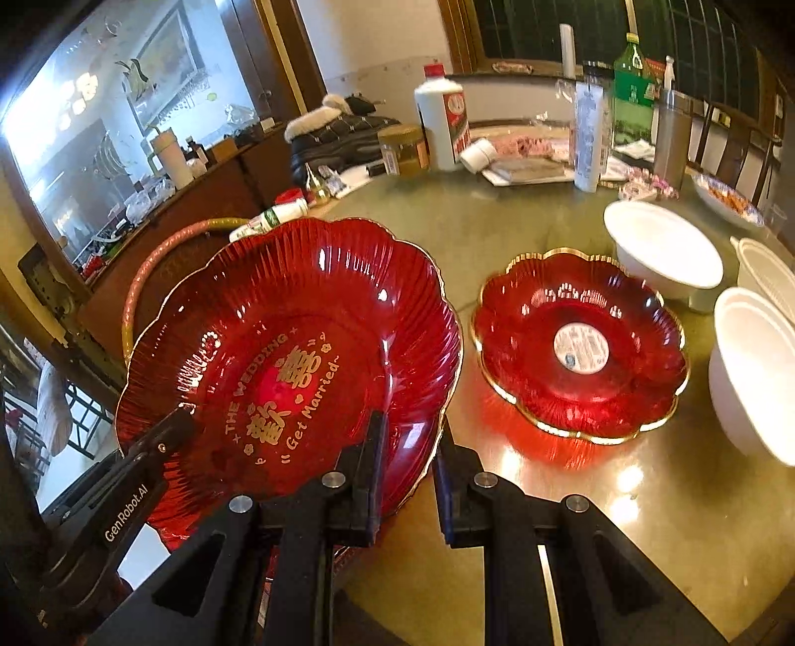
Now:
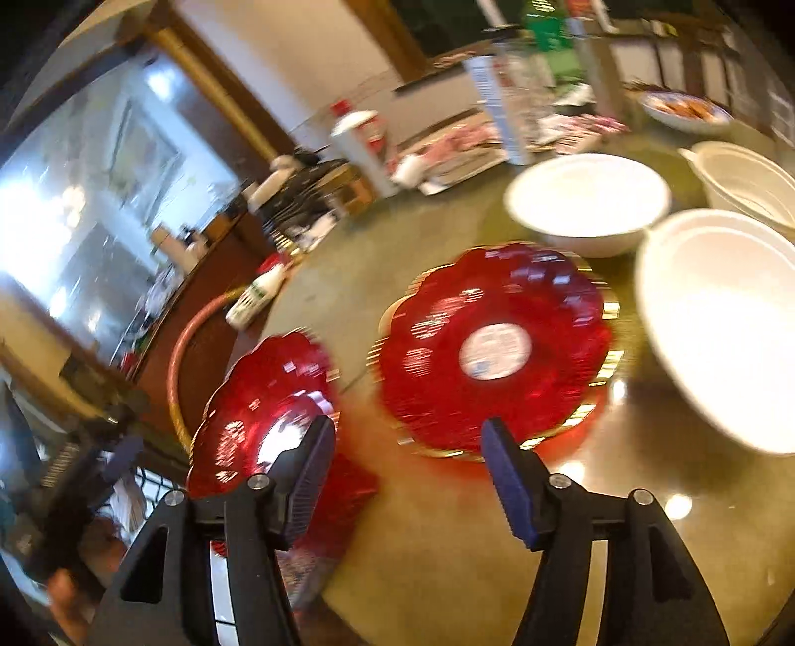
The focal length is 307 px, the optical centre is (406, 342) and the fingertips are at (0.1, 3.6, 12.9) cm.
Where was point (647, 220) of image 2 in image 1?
[710, 283]
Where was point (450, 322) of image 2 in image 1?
[544, 307]
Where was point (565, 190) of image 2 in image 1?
[639, 231]
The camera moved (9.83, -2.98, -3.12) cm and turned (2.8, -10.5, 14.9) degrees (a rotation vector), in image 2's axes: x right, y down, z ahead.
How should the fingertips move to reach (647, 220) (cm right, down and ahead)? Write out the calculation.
Match in image 1: (710, 283)
Lens distortion: too large to triangulate
Estimated depth: about 13.9 cm
Right of the camera: about 15.5 cm
Down from the camera: about -7.8 cm
From the fingertips = (right, down, depth) - fingertips = (15.5, -7.8, 13.9) - (0.1, 3.6, 12.9) = (15.4, -11.4, 1.0) cm
Is that point where the fingertips would close? no
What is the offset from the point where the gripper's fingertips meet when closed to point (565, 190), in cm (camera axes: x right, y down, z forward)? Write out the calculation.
Match in image 1: (639, 231)
Lens distortion: too large to triangulate
Estimated depth: about 22.2 cm
Right of the camera: about 14.3 cm
Down from the camera: about -13.6 cm
From the fingertips = (right, down, depth) - fingertips = (14.3, -13.6, 22.2) - (0.1, 3.6, 12.9) = (14.2, -17.2, 9.3) cm
Is that point where the fingertips would close? no
